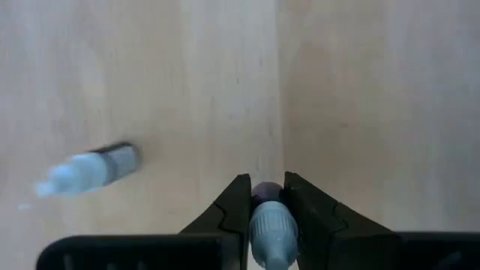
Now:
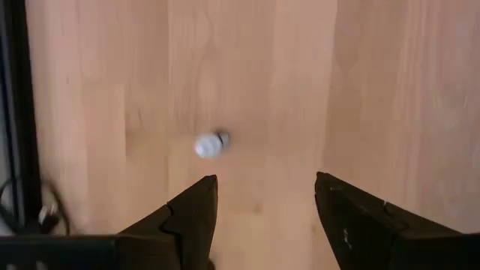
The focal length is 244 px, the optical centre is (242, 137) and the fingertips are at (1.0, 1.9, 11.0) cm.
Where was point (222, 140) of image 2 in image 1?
[113, 162]
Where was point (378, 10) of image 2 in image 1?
out of view
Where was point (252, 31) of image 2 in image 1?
out of view
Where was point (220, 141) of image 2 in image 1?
[107, 163]
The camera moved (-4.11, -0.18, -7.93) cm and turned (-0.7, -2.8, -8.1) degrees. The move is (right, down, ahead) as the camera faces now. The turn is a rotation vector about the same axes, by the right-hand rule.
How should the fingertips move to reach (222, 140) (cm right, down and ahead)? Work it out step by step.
In image 1: (113, 162)
Lens distortion: small
With the camera's turn undone = (113, 162) rotated by (0.7, 2.8, 8.1) degrees = (126, 141)
Disparity in x = 126 - 222 = -96 px
Pixels from centre = 126 - 242 = -116 px
Depth = (focal length · move right - pixels from centre · move ahead) / disparity = (244 · (-4.11) - (-116) · (-7.93)) / (-96) = (-1002.84 - 919.88) / (-96) = -1922.72 / (-96) = 20.0 cm
Right of the camera = (x - centre x) · depth / focal length = (222 - 242) · 20.0 / 244 = -1.6 cm
Down from the camera = (y - centre y) · depth / focal length = (140 - 137) · 20.0 / 244 = 0.2 cm
From the fingertips = (right, down, depth) - fingertips = (-1.6, 0.2, 20.0) - (1.0, 1.9, 11.0) = (-2.6, -1.7, 9.0) cm
Is that point where the fingertips would close? no
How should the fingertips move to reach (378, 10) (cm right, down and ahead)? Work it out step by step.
In image 1: out of view, so can't triangulate
Depth by eye ≈ 17.4 cm
Right of the camera ≈ 9.9 cm
Down from the camera ≈ -9.2 cm
From the fingertips = (right, down, depth) - fingertips = (9.9, -9.2, 17.4) - (1.0, 1.9, 11.0) = (8.9, -11.1, 6.4) cm
Is that point where the fingertips would close? no
